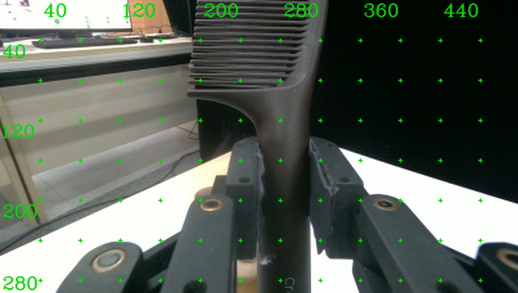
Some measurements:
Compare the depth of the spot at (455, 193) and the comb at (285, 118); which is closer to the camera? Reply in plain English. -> The comb at (285, 118) is the nearer one.
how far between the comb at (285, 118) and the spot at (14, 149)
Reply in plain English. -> The distance is about 54.0 inches.
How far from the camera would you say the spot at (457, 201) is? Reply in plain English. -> 15.4 inches.
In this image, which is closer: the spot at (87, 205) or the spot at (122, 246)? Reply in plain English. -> That would be the spot at (122, 246).
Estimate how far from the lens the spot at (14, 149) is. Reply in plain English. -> The depth is 41.9 inches.
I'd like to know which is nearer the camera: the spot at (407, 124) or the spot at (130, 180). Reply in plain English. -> Going with the spot at (407, 124).
